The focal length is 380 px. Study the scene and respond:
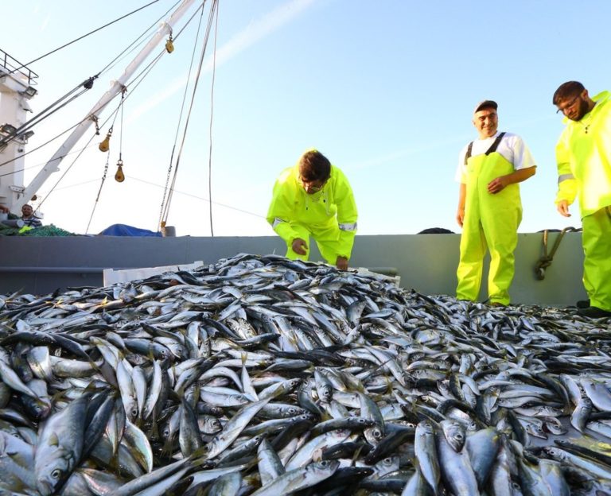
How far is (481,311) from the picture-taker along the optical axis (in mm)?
4141

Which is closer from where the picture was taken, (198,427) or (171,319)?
(198,427)

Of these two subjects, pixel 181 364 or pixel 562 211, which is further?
pixel 562 211

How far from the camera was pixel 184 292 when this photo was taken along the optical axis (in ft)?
10.0

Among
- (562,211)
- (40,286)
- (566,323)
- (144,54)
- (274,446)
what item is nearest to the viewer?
(274,446)

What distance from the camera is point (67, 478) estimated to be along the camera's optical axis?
1.25 meters

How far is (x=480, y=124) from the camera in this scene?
5328 millimetres

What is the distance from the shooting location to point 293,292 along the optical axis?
3.02 metres

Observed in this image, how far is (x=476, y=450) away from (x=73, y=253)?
710 centimetres

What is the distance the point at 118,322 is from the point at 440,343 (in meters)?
2.24

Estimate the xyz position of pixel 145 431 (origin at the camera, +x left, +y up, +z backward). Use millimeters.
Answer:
(676, -773, -1602)

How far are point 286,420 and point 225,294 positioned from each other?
5.05ft

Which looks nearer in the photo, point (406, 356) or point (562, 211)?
point (406, 356)

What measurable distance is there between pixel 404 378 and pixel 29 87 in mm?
17589

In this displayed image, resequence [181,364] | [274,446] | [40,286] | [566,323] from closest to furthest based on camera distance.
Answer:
[274,446]
[181,364]
[566,323]
[40,286]

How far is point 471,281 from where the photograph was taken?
527 cm

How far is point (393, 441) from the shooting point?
1447mm

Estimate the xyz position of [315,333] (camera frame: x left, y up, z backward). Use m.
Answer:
(-0.07, -0.57, -2.54)

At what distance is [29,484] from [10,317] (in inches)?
78.8

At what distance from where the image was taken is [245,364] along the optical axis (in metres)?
2.02

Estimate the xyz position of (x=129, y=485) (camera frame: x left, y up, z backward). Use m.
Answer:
(0.56, -0.76, -1.21)

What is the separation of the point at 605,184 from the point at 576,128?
2.80ft

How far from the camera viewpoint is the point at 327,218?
544 centimetres
